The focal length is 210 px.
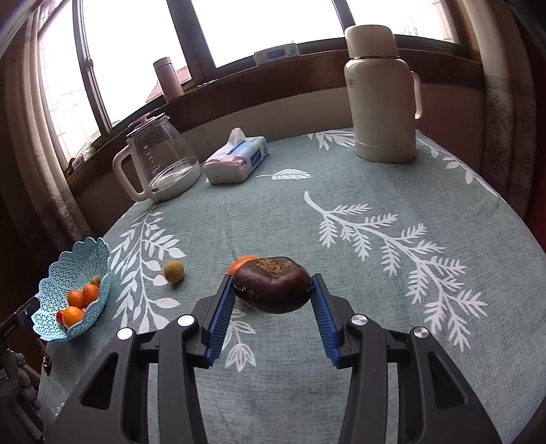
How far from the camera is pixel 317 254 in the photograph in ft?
0.708

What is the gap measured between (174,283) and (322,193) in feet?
0.753

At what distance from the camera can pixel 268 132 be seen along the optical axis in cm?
59.6

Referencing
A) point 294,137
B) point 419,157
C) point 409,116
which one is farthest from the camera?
point 294,137

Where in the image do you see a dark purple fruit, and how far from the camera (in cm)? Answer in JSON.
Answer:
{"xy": [271, 283], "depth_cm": 10.5}

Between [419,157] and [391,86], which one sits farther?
[419,157]

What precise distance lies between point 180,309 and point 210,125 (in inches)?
22.00

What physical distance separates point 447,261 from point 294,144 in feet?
1.347

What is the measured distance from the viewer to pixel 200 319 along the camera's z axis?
7.8 cm

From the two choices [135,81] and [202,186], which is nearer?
[202,186]

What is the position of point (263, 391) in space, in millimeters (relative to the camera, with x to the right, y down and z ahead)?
(-7, 126, 122)

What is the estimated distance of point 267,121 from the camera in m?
0.578

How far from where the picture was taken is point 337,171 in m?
0.326

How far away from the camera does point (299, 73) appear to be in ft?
1.613

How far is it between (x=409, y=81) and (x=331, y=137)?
236 millimetres

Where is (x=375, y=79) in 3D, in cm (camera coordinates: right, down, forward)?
(15.8, -22.1, 24.9)

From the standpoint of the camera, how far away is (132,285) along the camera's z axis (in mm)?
254

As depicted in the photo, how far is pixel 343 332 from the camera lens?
2.74 inches
